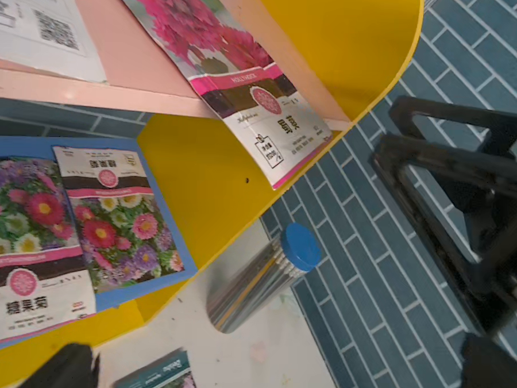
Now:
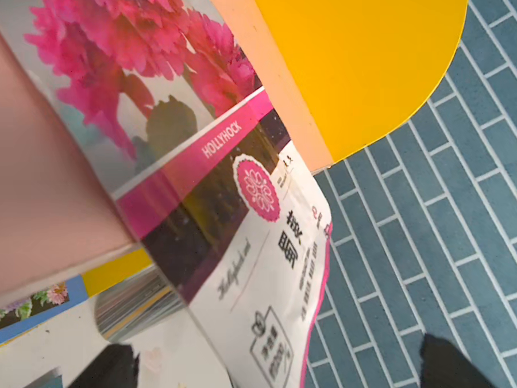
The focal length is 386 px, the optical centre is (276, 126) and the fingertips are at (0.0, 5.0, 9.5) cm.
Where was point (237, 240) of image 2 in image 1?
[249, 110]
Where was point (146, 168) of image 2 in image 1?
[200, 74]
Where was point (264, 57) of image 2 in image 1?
[279, 50]
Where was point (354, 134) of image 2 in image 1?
[362, 99]
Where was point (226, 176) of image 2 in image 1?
[245, 91]
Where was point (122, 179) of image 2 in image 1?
[190, 74]
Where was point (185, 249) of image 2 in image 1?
[220, 103]
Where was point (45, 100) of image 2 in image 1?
[160, 47]
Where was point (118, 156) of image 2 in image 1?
[189, 68]
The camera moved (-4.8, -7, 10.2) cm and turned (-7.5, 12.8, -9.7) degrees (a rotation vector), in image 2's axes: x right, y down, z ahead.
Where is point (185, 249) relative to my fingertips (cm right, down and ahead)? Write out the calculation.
In image 1: (220, 103)
Lens distortion: small
Without the rotation = (220, 103) rotated by (7.5, -12.8, 9.7) degrees = (135, 31)
Shift in y = 31 − 249 = -218 px
Pixels from centre = 31 − 126 = -95 px
Depth = (focal length × move down − pixels from centre × move ahead) ÷ shift = (386 × (-7) − (-95) × 10.2) ÷ (-218) = (-2702 − (-969)) ÷ (-218) = -1733 ÷ (-218) = 7.9 cm
Right of the camera = (x − centre x) × depth ÷ focal length = (185 − 276) × 7.9 ÷ 386 = -1.9 cm
Down from the camera = (y − centre y) × depth ÷ focal length = (249 − 126) × 7.9 ÷ 386 = 2.5 cm
Offset = (right, down, depth) − fingertips = (-1.9, 2.5, 7.9) − (0.0, 5.0, 9.5) = (-1.9, -2.5, -1.6) cm
Between the fingers? no
